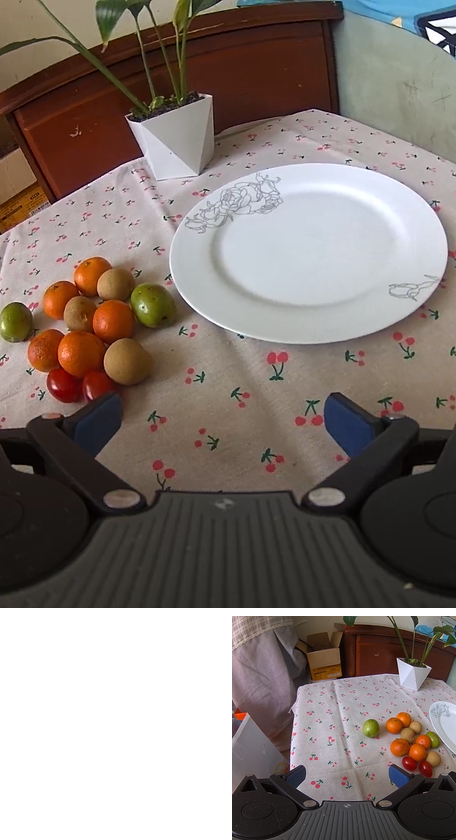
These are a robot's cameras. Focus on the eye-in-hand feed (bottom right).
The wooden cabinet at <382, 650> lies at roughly 33 cm from the camera.
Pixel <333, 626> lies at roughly 55 cm from the camera.
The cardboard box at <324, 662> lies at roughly 45 cm from the camera.
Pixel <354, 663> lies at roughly 37 cm from the camera.
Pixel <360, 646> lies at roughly 32 cm from the camera.
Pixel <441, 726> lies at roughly 23 cm from the camera.
